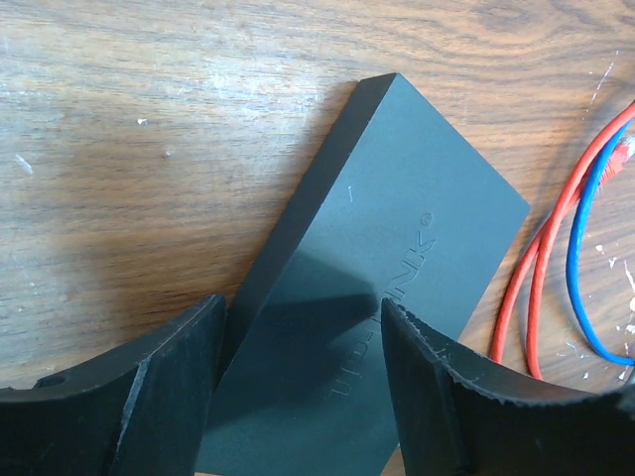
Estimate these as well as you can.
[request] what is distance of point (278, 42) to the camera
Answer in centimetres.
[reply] 13.8
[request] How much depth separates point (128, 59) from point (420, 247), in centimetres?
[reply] 3.7
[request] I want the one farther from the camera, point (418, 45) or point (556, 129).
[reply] point (556, 129)
